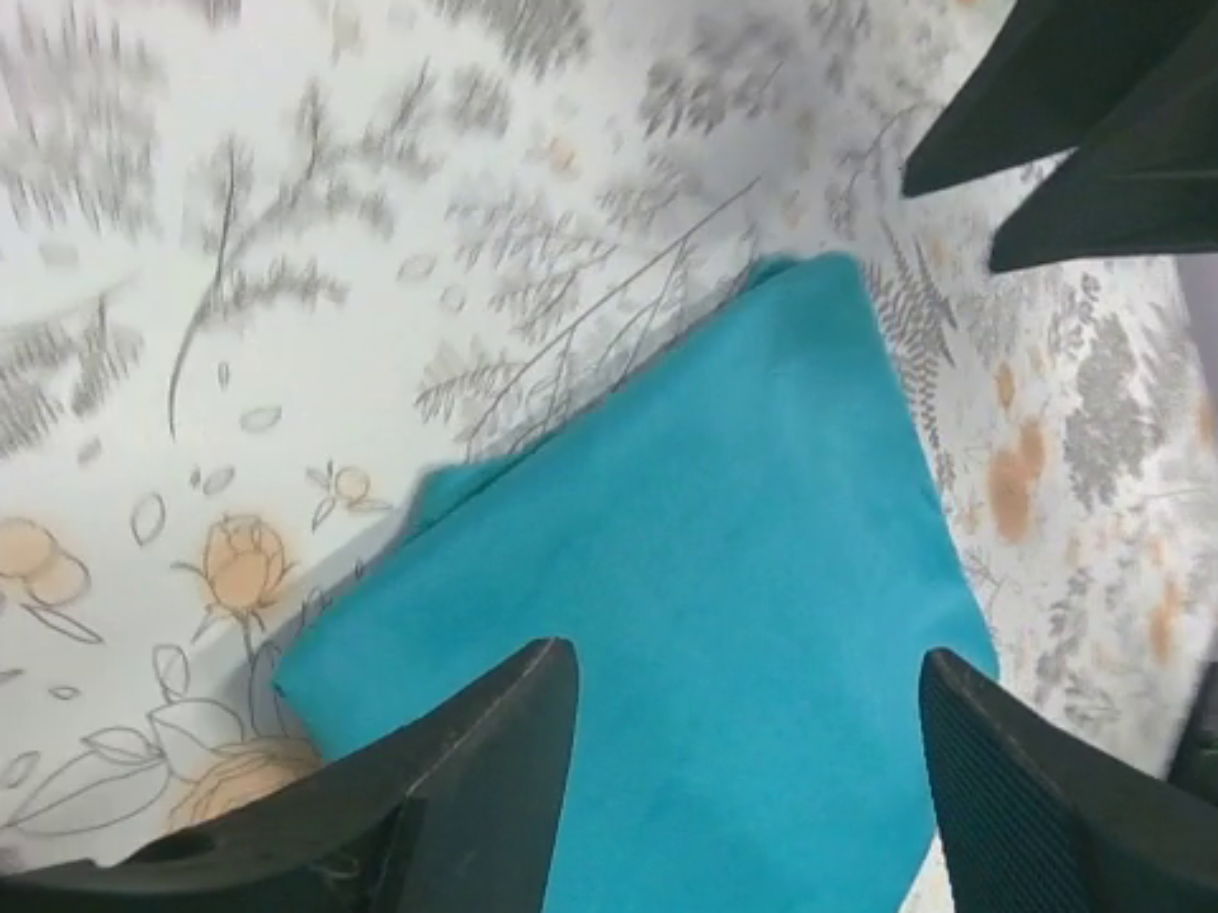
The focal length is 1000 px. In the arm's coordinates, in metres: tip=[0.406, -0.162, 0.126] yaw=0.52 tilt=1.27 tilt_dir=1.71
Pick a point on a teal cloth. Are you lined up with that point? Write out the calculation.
Teal cloth: at (732, 536)
Going straight down, the gripper lands at: (417, 687)
Offset right in the image ≈ 0.098 m
Offset up in the image ≈ 0.048 m
Image right, in the arm's axes = (cos(yaw), sin(yaw)) = (cos(0.52), sin(0.52)) = (0.868, 0.497)
Image up, in the arm's axes = (-sin(yaw), cos(yaw)) = (-0.497, 0.868)
Move = offset right × image right + offset up × image up = 0.098 × (0.868, 0.497) + 0.048 × (-0.497, 0.868) = (0.061, 0.090) m
Goal = tip + move = (0.406, -0.162) + (0.061, 0.090) = (0.467, -0.072) m
Length of the move = √(0.061² + 0.090²) = 0.109 m
Lined up (within 0.02 m)? 0.109 ≥ 0.02, so no
